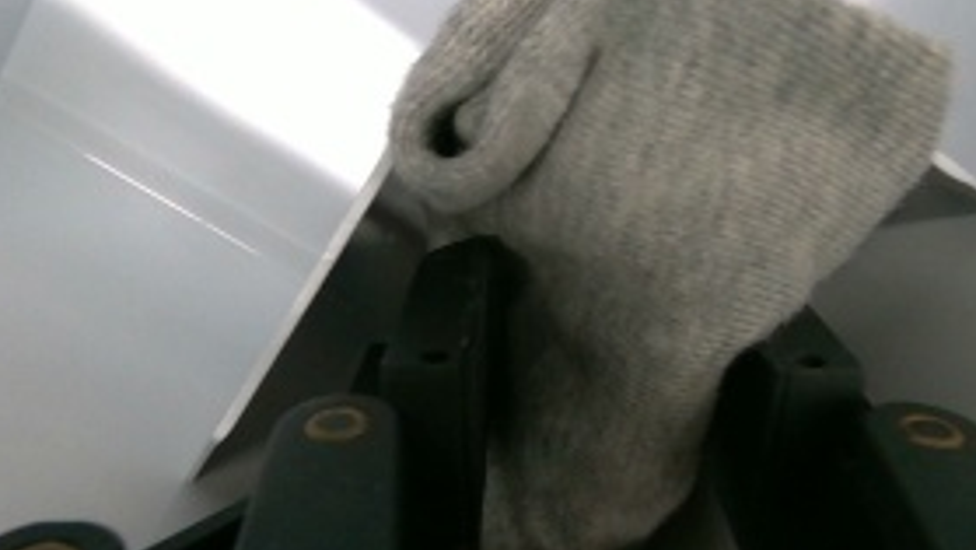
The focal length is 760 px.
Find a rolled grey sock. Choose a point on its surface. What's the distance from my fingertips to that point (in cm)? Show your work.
Where the fingertips would meet: at (586, 338), depth ≈ 11.2 cm
Rolled grey sock: at (662, 190), depth ≈ 7.5 cm
Forward = object depth − fingertip depth = 7.5 − 11.2 = -3.7 cm
Right of the fingertips ≈ 0.5 cm
Down from the fingertips ≈ -1.7 cm
Distance = √(forward² + right² + down²) = √((-3.7)² + 0.5² + (-1.7)²) = 4.1 cm
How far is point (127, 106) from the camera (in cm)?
12.6
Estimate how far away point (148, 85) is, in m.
0.125
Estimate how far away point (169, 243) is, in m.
0.123
